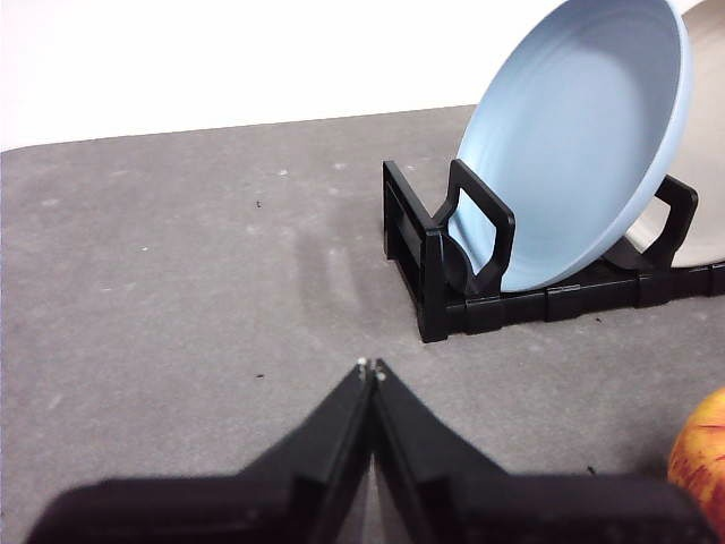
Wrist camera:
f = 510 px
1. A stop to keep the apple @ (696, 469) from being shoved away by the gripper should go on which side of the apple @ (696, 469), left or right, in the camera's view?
right
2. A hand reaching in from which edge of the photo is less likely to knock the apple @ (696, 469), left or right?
left
